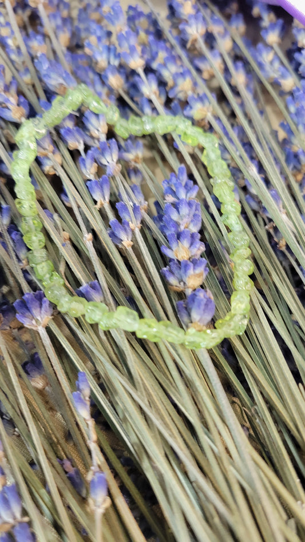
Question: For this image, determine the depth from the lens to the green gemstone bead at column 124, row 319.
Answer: It's about 11.2 cm away.

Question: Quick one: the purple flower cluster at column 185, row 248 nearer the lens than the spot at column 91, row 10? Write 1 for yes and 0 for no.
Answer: 1

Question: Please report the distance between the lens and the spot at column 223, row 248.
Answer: Depth: 13.3 cm.

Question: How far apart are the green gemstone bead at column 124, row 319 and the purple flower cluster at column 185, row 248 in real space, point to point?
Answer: It's about 2.0 cm.

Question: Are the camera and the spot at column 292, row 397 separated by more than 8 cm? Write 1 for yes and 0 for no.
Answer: 1

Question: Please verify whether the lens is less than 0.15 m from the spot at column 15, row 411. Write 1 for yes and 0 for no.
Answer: 1

